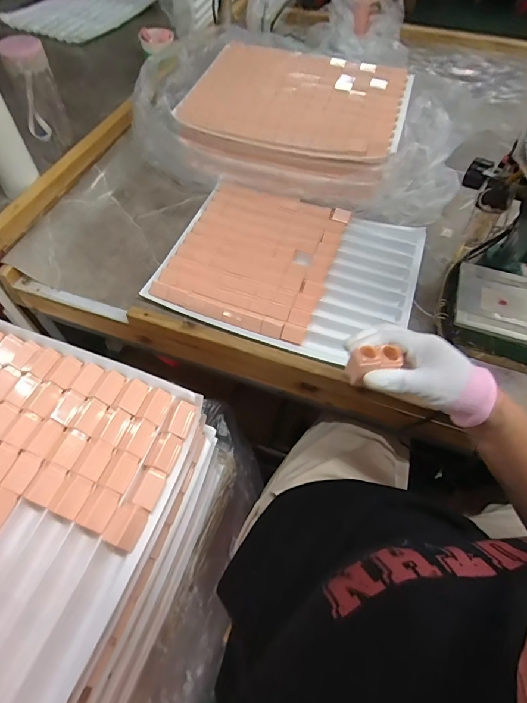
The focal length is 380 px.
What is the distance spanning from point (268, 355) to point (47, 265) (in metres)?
0.39

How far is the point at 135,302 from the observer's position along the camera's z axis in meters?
0.58

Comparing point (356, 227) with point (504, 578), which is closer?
point (504, 578)

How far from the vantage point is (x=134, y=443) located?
0.39 meters

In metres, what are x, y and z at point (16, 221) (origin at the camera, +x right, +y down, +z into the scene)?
(-0.400, -0.210, 0.600)

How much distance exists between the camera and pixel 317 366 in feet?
1.69

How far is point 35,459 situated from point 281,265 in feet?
1.41

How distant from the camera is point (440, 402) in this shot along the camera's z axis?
0.36m

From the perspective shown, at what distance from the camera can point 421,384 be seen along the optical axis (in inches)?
14.20

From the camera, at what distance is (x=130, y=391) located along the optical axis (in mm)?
416

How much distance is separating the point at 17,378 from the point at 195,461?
0.746 ft

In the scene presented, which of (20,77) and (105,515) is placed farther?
(20,77)

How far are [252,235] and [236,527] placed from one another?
1.673ft

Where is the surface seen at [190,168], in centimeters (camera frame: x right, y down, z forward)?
(-13.6, -33.9, 69.7)

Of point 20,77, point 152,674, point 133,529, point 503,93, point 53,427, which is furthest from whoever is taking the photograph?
point 503,93

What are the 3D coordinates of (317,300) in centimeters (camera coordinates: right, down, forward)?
(8.1, -7.7, 58.0)

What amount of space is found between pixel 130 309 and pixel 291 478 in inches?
13.00

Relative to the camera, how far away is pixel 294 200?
26.56 inches

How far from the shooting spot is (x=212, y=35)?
0.81 m

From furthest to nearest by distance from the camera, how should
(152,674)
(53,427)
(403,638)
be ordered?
(152,674) → (53,427) → (403,638)

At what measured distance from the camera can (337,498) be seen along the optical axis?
1.392 ft

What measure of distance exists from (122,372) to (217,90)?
525 millimetres

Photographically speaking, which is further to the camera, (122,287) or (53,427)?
(122,287)
